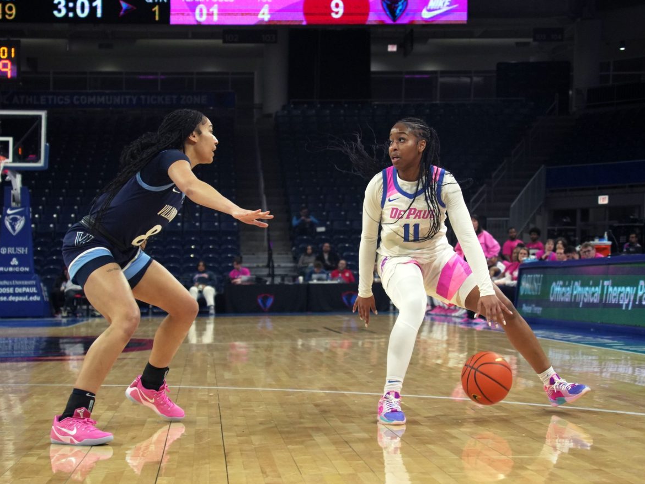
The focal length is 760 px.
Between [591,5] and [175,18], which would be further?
[591,5]

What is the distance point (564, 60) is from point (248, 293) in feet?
59.2

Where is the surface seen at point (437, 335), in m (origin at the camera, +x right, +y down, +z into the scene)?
(1.62, 1.31, 10.75)

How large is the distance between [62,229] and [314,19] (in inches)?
344

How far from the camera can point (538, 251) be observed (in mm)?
14390

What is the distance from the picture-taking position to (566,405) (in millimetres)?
4887

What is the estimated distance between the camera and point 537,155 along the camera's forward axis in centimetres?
2519

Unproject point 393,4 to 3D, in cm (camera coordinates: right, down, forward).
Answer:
(192, -646, 2079)

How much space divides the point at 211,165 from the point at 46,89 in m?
10.0

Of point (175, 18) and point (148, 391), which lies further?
point (175, 18)

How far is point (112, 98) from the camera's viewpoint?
964 inches

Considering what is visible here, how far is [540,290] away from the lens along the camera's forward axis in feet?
42.9

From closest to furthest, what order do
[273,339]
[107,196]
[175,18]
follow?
[107,196], [273,339], [175,18]

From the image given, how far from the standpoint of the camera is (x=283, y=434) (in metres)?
4.11

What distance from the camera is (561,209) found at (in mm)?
24032

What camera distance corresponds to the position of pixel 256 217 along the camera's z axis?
3687 millimetres

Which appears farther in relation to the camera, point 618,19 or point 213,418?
point 618,19

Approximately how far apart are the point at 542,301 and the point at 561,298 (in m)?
0.67

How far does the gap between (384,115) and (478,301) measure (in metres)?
20.7

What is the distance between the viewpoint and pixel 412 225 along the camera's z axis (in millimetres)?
4630

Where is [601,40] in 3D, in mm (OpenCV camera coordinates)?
(10023, -7250, 27427)

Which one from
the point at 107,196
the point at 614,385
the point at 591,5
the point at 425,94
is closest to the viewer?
the point at 107,196

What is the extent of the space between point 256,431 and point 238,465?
802 millimetres
